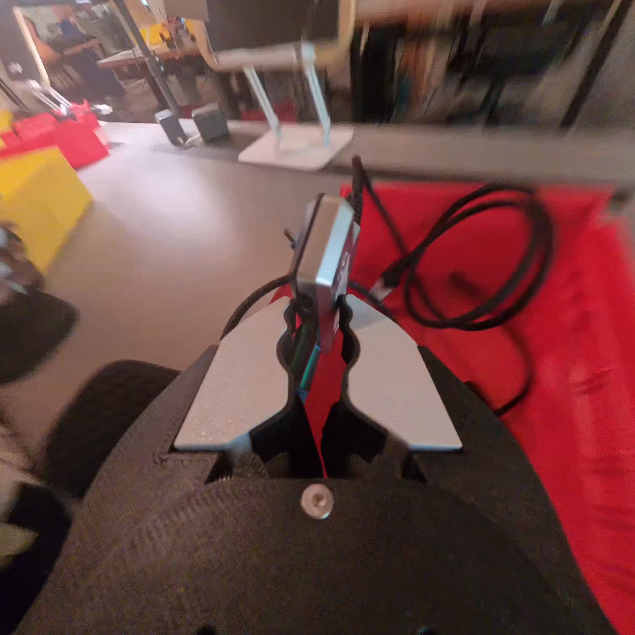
Does pixel (626, 31) fall at a range of less than 230 inches from the camera? Return JSON. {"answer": true}
What's the camera depth reading for pixel (410, 422)? (in inches) Return JSON. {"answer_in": 2.7}
What's the camera's distance to pixel (42, 226)? (in inches) Return JSON. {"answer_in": 19.1}
What is the Euclidean distance between pixel (435, 340) and pixel (626, 31)? (in inches) Return JSON. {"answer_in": 166.3}
what is distance of pixel (185, 126) to the camera
(in inches) Return JSON. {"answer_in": 31.7}
Of the two, pixel (435, 340) and pixel (281, 98), which is closest to the camera? Return JSON. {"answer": "pixel (435, 340)"}
What's the distance to pixel (429, 555) from the camera position? (in inches) Return JSON. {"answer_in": 1.7}
how far is pixel (410, 422) from pixel (429, 555) in real life
(in inches) Return JSON. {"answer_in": 1.1}
